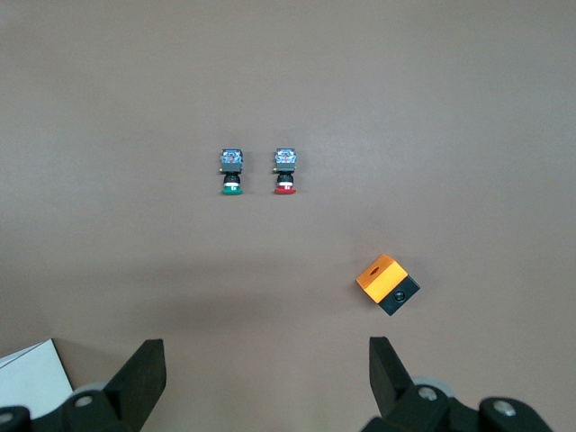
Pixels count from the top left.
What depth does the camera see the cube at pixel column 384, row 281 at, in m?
0.581 m

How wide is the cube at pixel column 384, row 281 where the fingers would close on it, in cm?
9.0 cm

